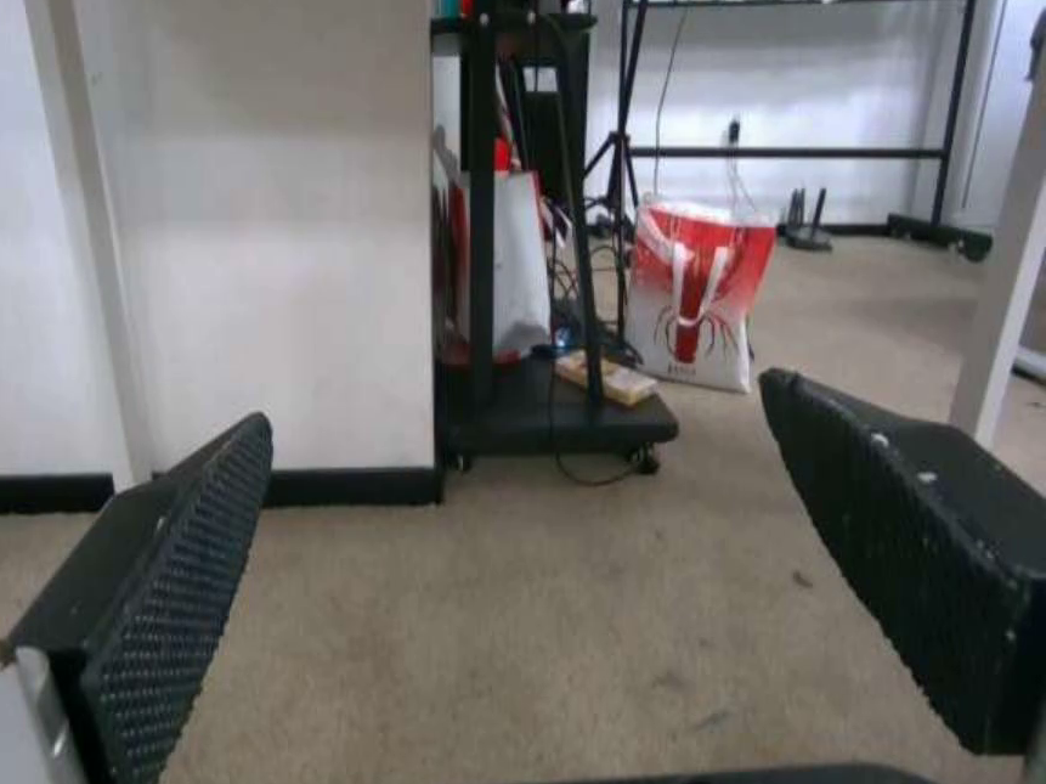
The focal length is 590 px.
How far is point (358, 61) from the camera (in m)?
0.781
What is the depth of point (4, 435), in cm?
88.9
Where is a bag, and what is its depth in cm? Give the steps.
Position in the image: (700, 258)
Edge pixels: (632, 283), (751, 303)
Size in pixels = √((751 − 632)² + (303 − 283)²) = 121 px
Physical size ≈ 25.0 cm
Depth = focal length × physical size / size in pixels = 590 × 25.0 / 121 = 121.9 cm
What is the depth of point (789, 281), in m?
2.210
